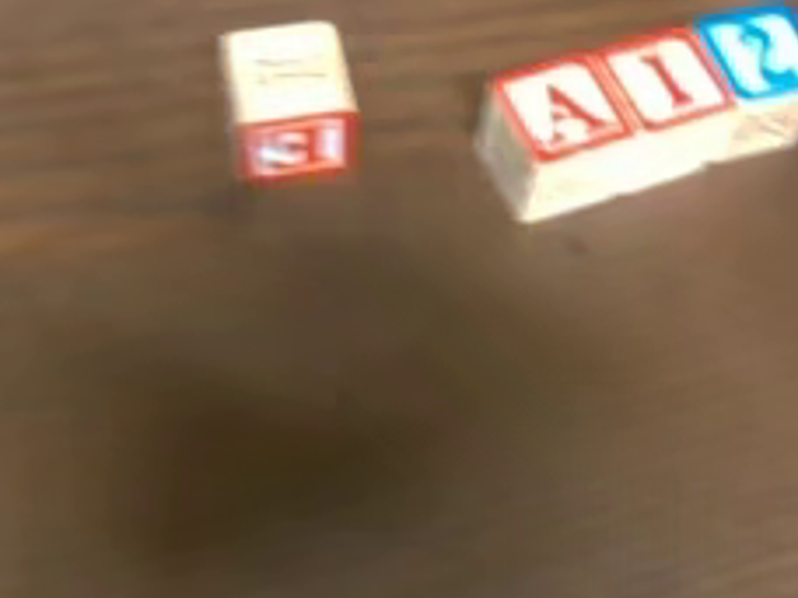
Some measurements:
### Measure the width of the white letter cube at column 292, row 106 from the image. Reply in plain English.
I'd put it at 3.3 cm.

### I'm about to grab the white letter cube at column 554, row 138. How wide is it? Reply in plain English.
Best guess: 4.0 cm.

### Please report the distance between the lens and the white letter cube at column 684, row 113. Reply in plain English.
The camera is 30.0 cm from the white letter cube at column 684, row 113.

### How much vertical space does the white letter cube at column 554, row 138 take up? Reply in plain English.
I'd say 3.0 cm.

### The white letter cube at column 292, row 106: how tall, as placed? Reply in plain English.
It's 3.1 cm tall.

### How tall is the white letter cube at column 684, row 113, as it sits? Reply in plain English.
Its top is 3.0 cm up.

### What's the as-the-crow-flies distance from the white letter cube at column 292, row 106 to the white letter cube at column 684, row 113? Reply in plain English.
roughly 10.3 cm

